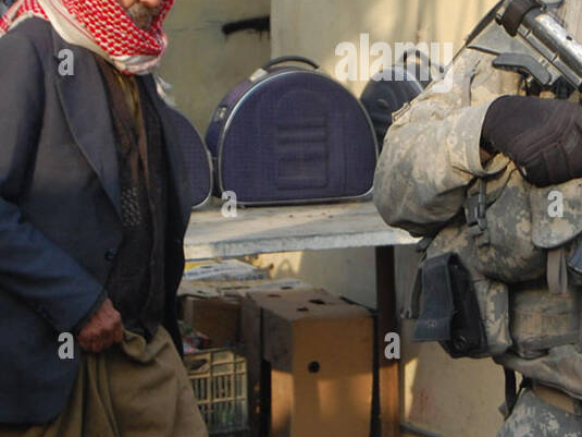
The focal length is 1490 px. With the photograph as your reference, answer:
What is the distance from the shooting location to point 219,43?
889 cm

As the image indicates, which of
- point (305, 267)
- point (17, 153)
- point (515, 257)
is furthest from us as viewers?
point (305, 267)

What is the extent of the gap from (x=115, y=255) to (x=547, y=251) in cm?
118

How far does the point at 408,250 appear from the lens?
5954 mm

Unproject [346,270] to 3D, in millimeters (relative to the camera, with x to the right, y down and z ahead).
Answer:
(249, 232, 6664)

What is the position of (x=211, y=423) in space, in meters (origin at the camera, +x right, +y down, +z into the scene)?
(-0.28, 0.74, 5.47)

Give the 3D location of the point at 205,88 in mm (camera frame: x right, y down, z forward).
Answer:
(-512, -772, 8884)

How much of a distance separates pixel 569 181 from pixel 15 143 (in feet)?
4.35

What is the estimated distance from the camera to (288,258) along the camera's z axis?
728 cm

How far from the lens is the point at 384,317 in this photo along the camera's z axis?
577 centimetres

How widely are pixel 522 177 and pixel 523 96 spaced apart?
166 millimetres

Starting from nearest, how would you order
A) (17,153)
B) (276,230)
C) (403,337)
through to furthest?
(17,153)
(276,230)
(403,337)

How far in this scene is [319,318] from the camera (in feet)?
18.6

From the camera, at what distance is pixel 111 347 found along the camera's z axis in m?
3.62

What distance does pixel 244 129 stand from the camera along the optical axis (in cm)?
539

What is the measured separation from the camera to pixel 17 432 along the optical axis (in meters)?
3.54

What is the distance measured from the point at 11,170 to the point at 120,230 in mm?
305

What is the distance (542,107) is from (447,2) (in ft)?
10.3

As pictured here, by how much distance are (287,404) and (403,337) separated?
1.93 feet

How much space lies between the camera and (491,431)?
5436mm

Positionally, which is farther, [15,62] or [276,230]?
[276,230]

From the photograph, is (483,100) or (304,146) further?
(304,146)

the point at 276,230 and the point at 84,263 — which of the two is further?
the point at 276,230
